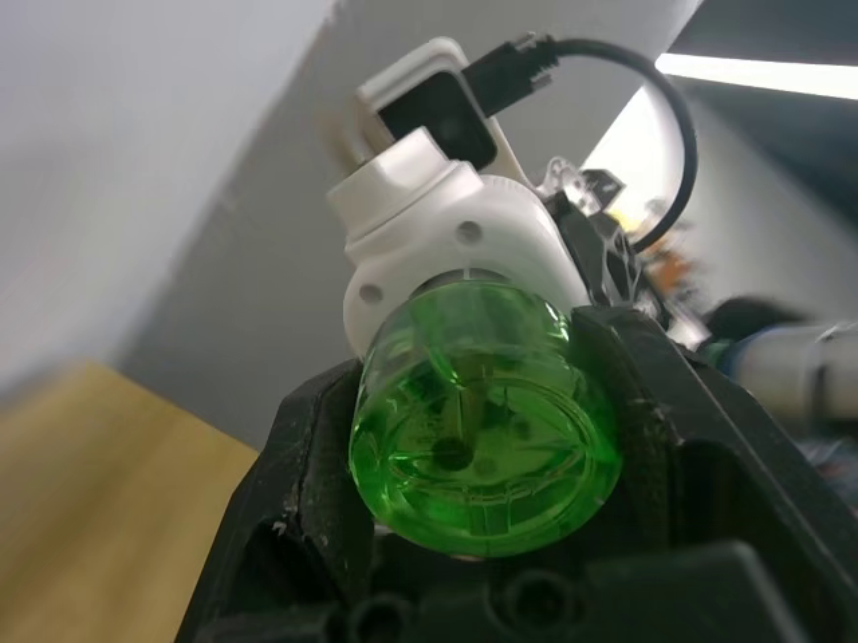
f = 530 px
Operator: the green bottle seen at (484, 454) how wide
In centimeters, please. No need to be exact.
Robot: 4
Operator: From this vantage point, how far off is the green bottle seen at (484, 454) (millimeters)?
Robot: 90
